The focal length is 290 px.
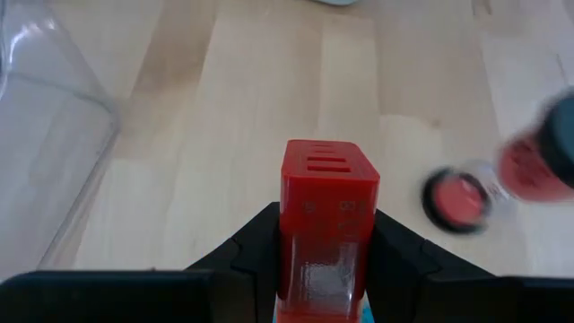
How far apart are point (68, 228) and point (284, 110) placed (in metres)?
0.161

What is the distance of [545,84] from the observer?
0.242m

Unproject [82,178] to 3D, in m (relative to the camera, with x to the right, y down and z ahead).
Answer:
(-0.137, 0.010, 0.190)

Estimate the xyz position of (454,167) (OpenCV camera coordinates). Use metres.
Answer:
(0.119, 0.002, 0.208)

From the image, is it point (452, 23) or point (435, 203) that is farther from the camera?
point (452, 23)

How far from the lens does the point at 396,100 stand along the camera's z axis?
8.97 inches

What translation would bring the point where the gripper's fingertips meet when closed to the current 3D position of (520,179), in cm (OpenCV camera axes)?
(9.1, -1.2, 1.7)

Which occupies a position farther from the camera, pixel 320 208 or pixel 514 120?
pixel 514 120

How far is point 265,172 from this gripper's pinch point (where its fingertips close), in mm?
94

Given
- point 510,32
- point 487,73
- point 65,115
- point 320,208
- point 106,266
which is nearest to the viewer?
point 320,208

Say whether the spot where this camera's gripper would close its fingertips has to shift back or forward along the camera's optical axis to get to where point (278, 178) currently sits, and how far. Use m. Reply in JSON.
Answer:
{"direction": "forward", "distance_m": 0.088}

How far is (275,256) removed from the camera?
0.264 ft

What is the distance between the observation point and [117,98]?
0.707 feet

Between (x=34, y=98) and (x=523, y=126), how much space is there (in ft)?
1.221

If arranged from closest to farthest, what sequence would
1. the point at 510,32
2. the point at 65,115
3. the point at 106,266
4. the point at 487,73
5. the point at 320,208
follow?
the point at 320,208 → the point at 106,266 → the point at 65,115 → the point at 487,73 → the point at 510,32

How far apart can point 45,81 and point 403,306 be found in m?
0.278

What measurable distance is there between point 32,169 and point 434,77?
30.4 cm

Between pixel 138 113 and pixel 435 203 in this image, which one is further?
pixel 138 113

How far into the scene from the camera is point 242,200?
0.191 m

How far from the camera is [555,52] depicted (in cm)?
25.7

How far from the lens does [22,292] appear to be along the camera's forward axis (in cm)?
3.6

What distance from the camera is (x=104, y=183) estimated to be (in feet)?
0.624

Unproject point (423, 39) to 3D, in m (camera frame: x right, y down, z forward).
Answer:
(0.119, -0.110, 0.255)

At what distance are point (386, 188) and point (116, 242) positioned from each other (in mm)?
177

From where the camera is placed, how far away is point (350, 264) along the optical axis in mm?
81

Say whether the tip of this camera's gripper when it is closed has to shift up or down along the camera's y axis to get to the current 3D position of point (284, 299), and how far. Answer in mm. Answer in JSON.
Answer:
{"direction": "down", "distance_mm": 21}

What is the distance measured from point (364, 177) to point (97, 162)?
19.1cm
